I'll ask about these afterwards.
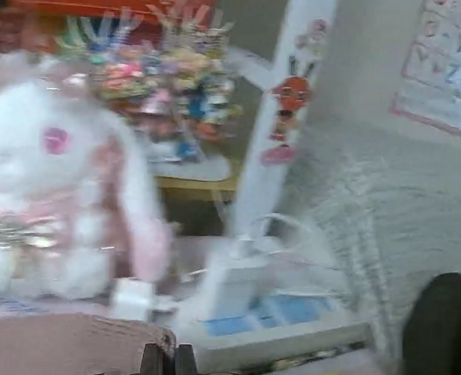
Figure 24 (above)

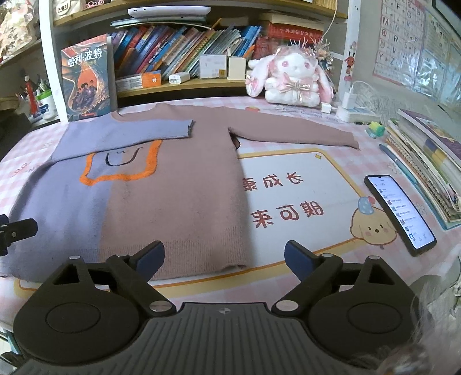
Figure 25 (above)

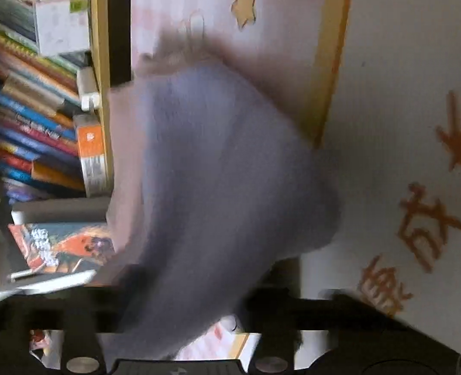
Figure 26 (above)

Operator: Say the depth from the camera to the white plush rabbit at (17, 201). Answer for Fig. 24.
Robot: 27.7 centimeters
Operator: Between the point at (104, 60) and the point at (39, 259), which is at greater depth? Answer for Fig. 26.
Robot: The point at (39, 259)
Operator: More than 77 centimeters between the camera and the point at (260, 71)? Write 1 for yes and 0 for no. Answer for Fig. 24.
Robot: 0
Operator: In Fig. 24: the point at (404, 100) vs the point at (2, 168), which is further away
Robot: The point at (404, 100)
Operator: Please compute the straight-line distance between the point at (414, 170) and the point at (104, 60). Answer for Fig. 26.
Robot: 40.7 centimeters
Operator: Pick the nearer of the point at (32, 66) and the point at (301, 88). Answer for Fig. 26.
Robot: The point at (301, 88)
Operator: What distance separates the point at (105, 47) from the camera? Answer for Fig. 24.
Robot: 39.9 centimeters
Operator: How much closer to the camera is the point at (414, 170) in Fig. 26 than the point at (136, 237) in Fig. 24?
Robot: 20.5 centimeters
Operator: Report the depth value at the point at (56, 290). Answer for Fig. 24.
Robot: 29.6 centimeters
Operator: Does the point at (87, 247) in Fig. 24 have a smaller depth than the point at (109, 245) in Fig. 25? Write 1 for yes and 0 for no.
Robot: 0
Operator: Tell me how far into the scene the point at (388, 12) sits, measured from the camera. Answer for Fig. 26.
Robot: 9.7 centimeters
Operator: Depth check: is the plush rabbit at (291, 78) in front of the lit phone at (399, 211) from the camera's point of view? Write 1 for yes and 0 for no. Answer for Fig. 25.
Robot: 0
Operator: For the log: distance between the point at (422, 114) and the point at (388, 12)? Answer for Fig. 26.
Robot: 3.9 centimeters
